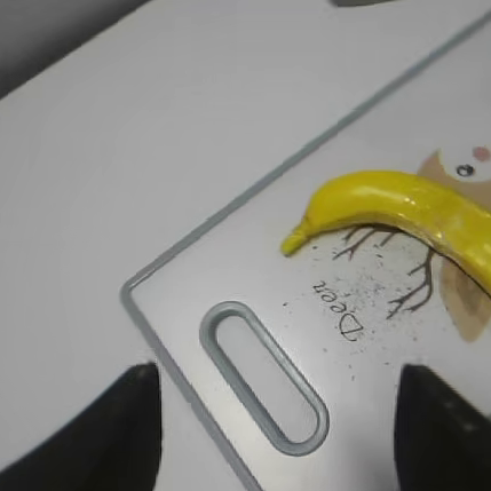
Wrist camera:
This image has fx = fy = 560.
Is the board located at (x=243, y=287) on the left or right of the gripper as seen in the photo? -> left
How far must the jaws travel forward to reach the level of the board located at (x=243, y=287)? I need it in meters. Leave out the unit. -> 0.249
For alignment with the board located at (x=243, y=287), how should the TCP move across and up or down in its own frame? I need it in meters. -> left 0.021, down 0.080
